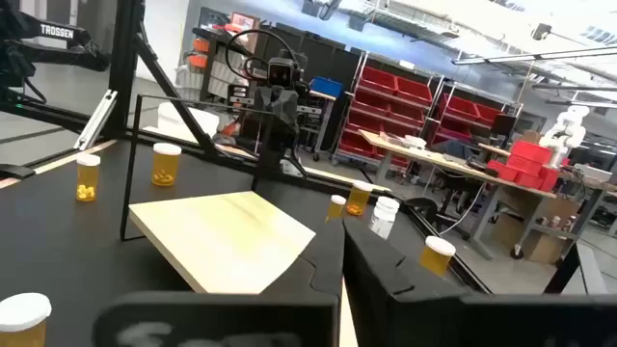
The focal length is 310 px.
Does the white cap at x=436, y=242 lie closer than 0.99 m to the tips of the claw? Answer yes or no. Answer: Yes
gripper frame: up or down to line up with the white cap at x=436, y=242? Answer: Down
